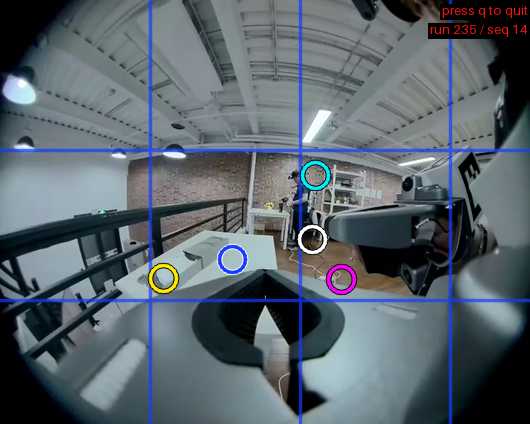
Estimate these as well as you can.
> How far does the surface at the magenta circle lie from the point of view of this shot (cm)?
The surface at the magenta circle is at a depth of 151 cm.
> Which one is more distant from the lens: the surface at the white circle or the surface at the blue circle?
Seen from the camera, of the surface at the white circle and the surface at the blue circle the further one is the surface at the white circle.
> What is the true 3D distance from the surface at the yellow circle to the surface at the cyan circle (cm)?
In the real scene, the surface at the yellow circle and the surface at the cyan circle are separated by 375 cm, point to point.
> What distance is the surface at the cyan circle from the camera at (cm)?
In camera coordinates, the surface at the cyan circle has a depth of 339 cm.
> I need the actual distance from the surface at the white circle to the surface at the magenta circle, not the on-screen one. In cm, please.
The distance of the surface at the white circle from the surface at the magenta circle is about 170 cm.
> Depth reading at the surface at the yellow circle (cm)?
By my estimate, the surface at the yellow circle is 37 cm from the camera.
